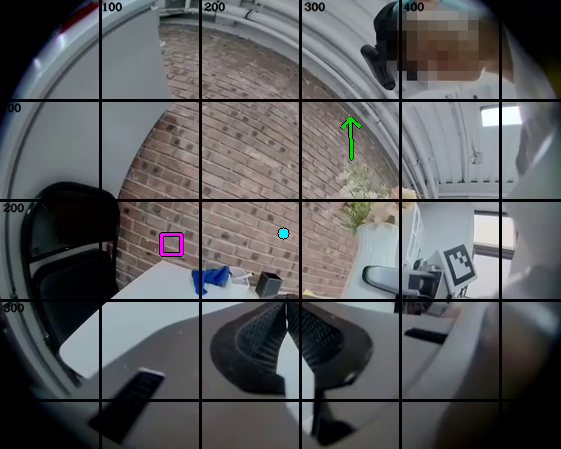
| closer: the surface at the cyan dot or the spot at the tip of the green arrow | surface at the cyan dot |
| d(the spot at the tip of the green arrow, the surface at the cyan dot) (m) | 1.28 |
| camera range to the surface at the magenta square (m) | 0.54 |
